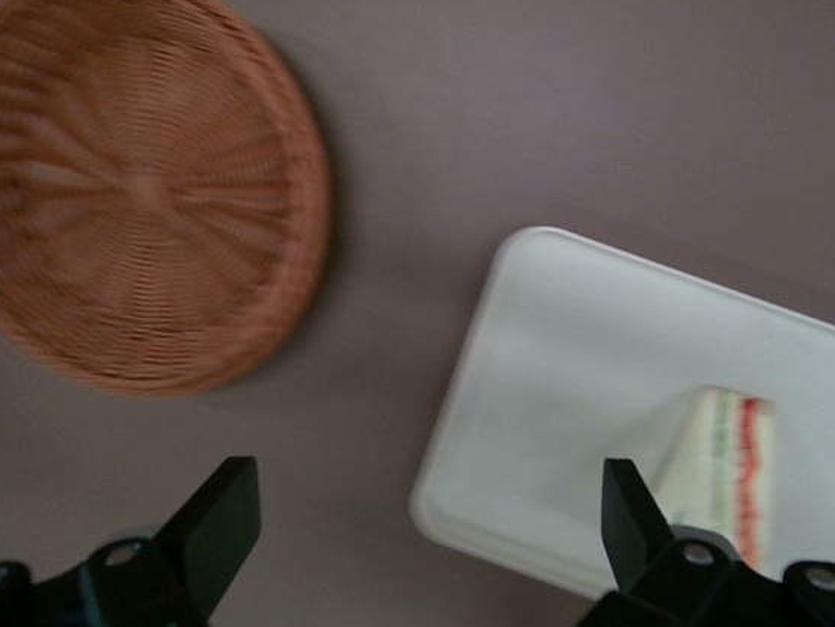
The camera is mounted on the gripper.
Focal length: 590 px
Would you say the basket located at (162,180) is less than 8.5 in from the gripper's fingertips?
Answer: no
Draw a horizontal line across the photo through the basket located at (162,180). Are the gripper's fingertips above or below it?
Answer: below
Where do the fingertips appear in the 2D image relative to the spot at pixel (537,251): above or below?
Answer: below
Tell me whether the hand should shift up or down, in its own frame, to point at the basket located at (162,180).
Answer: up
